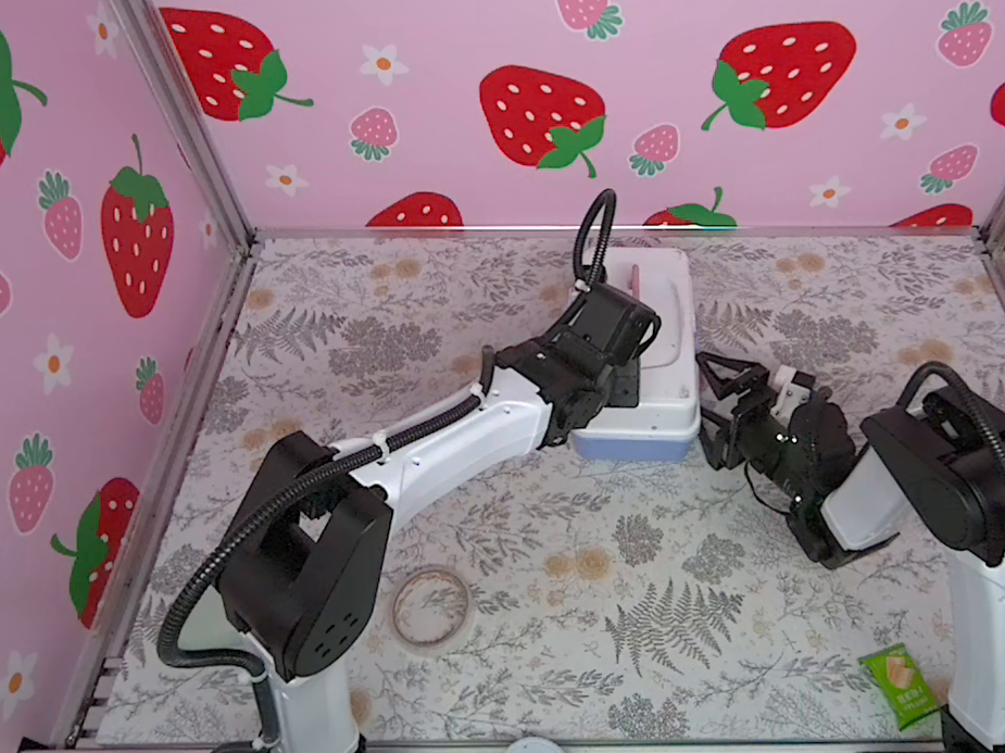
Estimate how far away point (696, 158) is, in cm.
117.8
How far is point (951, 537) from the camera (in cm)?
58.4
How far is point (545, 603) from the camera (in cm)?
88.3
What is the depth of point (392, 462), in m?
0.52
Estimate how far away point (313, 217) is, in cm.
125.4
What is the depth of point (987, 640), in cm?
61.7
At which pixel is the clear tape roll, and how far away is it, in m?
(428, 604), 0.882 m
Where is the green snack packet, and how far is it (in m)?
(908, 699), 0.801 m
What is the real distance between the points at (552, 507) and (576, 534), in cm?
4.4
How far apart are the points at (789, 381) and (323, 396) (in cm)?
60.4
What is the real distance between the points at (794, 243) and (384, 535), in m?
0.91
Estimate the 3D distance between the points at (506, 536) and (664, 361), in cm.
27.7
